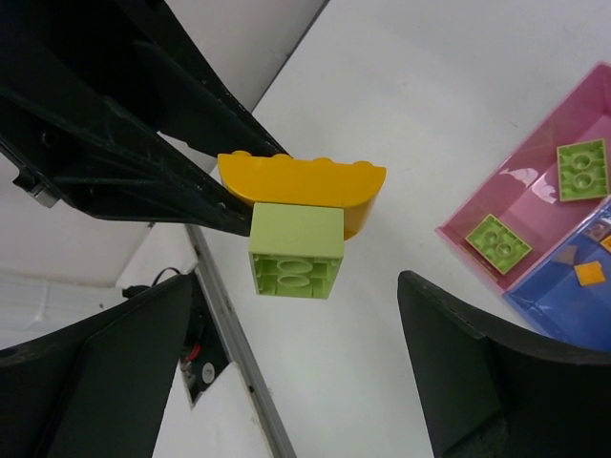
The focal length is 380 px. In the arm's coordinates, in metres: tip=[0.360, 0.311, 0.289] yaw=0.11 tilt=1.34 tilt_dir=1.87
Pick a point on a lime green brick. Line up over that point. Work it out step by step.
Lime green brick: at (297, 250)
Where the gripper would land: (294, 280)
Error right in the picture ≈ 0.017 m
Error up in the picture ≈ 0.003 m
Picture right, in the arm's axes = (cos(yaw), sin(yaw)) = (cos(0.11), sin(0.11)) = (0.994, 0.110)
Picture up, in the arm's axes = (-sin(yaw), cos(yaw)) = (-0.110, 0.994)
Move = error right × picture right + error up × picture up = 0.017 × (0.994, 0.110) + 0.003 × (-0.110, 0.994) = (0.017, 0.005) m
New position = tip + move = (0.360, 0.311) + (0.017, 0.005) = (0.377, 0.316) m
Length of the move = √(0.017² + 0.005²) = 0.018 m
Lined up already (within 0.02 m)? 0.018 < 0.02, so yes
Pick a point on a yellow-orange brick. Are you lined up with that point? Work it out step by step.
Yellow-orange brick: at (304, 183)
Where the gripper would land: (294, 280)
Error right in the picture ≈ 0.019 m
Error up in the picture ≈ 0.029 m
Picture right, in the arm's axes = (cos(yaw), sin(yaw)) = (cos(0.11), sin(0.11)) = (0.994, 0.110)
Picture up, in the arm's axes = (-sin(yaw), cos(yaw)) = (-0.110, 0.994)
Move = error right × picture right + error up × picture up = 0.019 × (0.994, 0.110) + 0.029 × (-0.110, 0.994) = (0.016, 0.031) m
New position = tip + move = (0.360, 0.311) + (0.016, 0.031) = (0.376, 0.342) m
Length of the move = √(0.016² + 0.031²) = 0.035 m
Lined up (within 0.02 m)? 0.035 ≥ 0.02, so no
